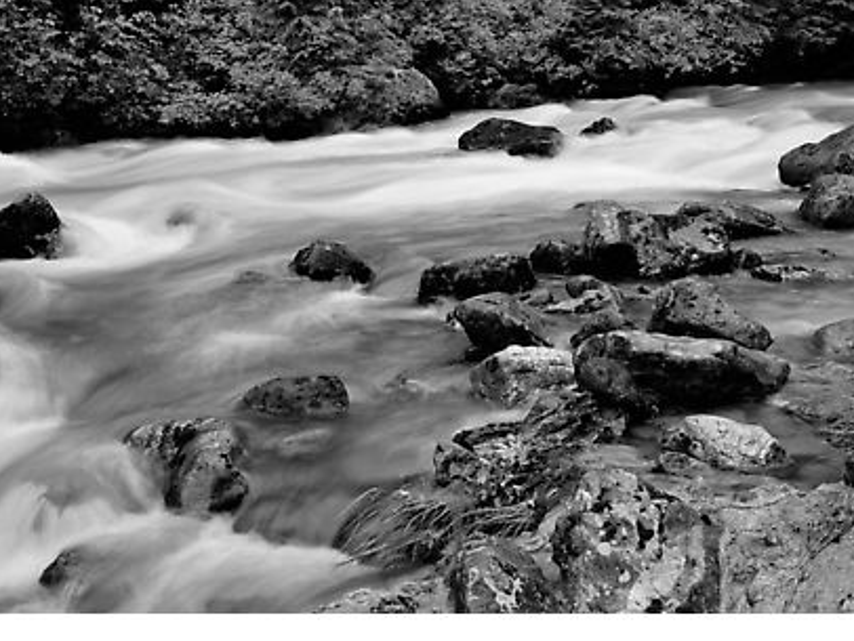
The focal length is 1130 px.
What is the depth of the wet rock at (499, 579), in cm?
335.9
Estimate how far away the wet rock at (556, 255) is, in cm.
722.3
